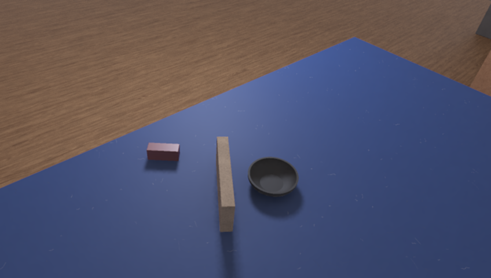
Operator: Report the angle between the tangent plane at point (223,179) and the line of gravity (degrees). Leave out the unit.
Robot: 90
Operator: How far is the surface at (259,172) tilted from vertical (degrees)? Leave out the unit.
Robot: 62
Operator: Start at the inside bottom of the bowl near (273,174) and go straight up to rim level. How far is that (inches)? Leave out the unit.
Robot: 1
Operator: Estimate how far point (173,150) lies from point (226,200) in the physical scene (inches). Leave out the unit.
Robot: 9
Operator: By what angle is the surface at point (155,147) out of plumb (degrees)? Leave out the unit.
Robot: 89
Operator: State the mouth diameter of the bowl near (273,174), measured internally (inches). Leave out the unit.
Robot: 4
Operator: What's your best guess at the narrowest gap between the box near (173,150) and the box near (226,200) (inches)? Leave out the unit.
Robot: 3
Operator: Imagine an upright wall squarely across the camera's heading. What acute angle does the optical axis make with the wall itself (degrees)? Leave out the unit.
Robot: 50
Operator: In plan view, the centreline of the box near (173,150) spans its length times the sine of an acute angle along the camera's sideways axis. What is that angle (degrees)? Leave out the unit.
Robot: 85
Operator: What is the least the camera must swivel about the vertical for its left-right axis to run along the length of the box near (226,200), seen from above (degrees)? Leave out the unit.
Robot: 84
